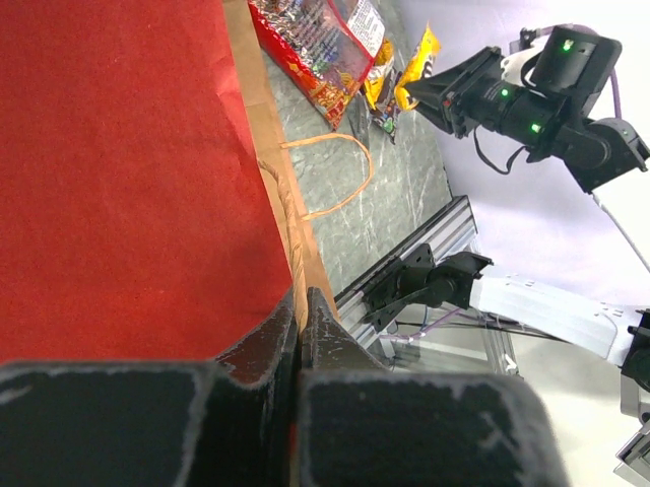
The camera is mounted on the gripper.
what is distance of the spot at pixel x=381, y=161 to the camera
67.3 cm.
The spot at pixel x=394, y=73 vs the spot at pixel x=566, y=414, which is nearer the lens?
The spot at pixel x=394, y=73.
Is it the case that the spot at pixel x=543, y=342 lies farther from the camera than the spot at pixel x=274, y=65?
Yes.
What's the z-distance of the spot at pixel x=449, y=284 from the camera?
58.9 cm.
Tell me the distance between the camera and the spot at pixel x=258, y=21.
46.9 cm.
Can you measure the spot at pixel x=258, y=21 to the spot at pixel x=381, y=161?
29.6 cm.
